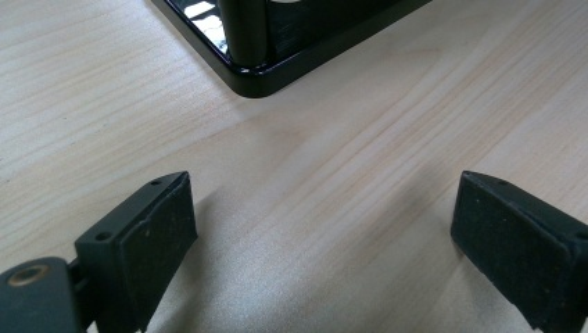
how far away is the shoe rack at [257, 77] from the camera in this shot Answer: ~11.6 centimeters
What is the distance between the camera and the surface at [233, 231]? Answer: ~10.0 centimeters
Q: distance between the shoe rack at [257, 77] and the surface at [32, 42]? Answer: ~11.3 centimeters
